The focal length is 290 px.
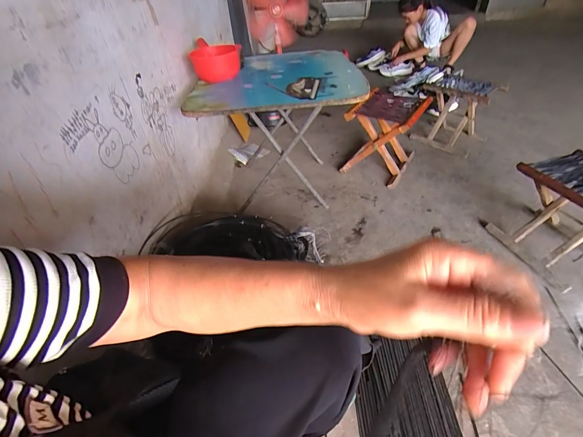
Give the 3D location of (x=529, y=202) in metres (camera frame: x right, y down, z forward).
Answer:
(0.989, -0.066, 1.217)

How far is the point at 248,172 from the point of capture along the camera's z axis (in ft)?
4.730

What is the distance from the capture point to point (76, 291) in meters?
0.231

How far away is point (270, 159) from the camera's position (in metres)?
1.494

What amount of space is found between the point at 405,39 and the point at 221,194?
2.125 metres

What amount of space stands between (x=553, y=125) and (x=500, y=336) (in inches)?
80.11

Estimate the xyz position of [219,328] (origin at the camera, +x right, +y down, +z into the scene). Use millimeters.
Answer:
(-70, 107, 284)

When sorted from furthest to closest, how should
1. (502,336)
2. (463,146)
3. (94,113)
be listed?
(463,146) > (94,113) > (502,336)

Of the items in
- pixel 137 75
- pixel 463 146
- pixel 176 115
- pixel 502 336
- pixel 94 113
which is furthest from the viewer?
pixel 463 146

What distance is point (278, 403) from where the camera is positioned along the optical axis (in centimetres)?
34.3

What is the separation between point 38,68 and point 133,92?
26.5 centimetres

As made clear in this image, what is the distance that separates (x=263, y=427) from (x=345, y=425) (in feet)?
1.335

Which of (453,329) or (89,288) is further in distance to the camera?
(89,288)

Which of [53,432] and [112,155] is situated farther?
[112,155]

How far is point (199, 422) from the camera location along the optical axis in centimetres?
34.6

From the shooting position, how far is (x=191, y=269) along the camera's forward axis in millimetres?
280

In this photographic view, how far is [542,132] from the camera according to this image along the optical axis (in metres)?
1.564

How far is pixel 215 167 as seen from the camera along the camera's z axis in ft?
4.505

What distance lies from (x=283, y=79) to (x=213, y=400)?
39.22 inches

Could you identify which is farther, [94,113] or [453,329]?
[94,113]

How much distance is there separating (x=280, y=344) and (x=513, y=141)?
70.28 inches

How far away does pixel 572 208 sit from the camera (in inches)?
36.12

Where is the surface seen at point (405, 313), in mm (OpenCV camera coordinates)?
(64, 53, 165)
